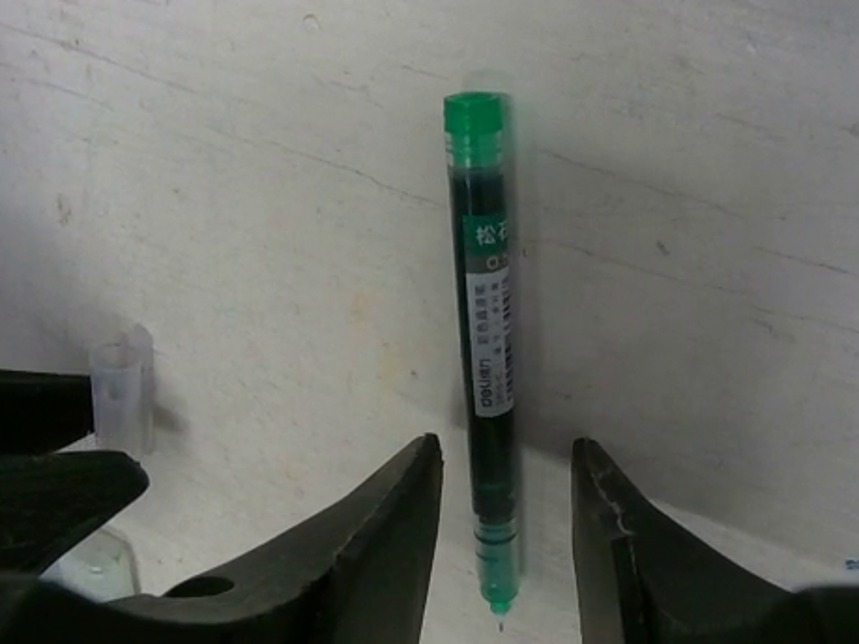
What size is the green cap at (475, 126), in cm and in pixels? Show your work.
Real span ≈ 1.1 cm
Opposite edges: (475, 92), (475, 165)
Span in the image = 165 − 92 = 73 px
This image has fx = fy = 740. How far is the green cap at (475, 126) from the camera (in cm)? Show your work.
Distance from the camera = focal length × real span ÷ span in the image = 740 × 1.1 ÷ 73 = 11.2 cm
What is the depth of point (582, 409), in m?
0.14
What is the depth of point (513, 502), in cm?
15.8
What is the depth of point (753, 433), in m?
0.13
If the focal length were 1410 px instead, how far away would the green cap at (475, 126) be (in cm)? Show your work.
Distance from the camera = focal length × real span ÷ span in the image = 1410 × 1.1 ÷ 73 = 21.2 cm
